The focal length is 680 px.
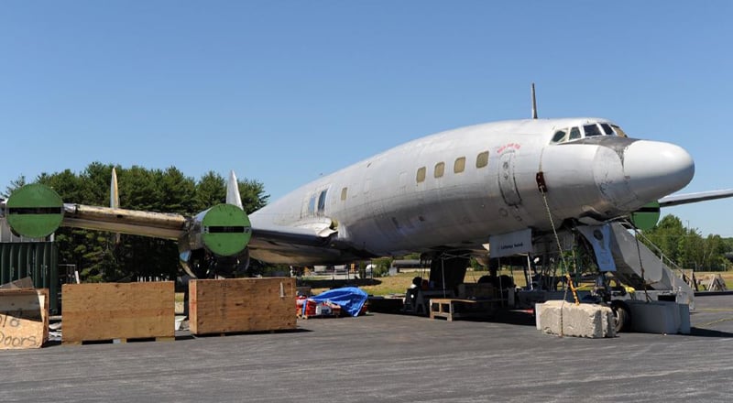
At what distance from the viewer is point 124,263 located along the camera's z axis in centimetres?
5734

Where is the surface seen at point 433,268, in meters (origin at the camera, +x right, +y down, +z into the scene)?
(2.18, 2.18, 22.09)

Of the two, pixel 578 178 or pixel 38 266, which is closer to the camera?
pixel 578 178

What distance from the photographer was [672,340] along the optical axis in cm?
1227

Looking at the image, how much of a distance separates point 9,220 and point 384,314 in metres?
10.6

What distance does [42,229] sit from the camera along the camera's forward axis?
16750mm

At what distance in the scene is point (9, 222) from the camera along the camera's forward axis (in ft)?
54.4

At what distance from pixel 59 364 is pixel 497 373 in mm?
6854

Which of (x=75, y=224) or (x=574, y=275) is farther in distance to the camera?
(x=75, y=224)

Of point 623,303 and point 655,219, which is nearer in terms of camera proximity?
point 623,303

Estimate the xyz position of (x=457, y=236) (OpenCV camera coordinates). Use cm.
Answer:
(231, 89, 1725)

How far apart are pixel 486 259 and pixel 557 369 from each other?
14985 mm

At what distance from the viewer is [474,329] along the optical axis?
1520 cm

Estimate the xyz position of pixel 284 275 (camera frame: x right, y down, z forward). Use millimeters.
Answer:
(-7535, 6777, 62656)

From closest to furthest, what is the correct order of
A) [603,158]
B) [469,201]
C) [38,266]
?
1. [603,158]
2. [469,201]
3. [38,266]

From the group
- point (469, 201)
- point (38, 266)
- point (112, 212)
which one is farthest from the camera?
point (38, 266)

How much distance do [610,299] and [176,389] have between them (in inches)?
372

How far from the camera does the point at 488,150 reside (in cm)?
1540

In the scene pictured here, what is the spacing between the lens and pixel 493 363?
9.70 m

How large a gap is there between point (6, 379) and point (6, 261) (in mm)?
15734

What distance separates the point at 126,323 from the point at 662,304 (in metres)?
10.9

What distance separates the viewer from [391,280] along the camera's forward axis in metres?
66.9

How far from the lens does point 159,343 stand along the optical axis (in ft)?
45.8
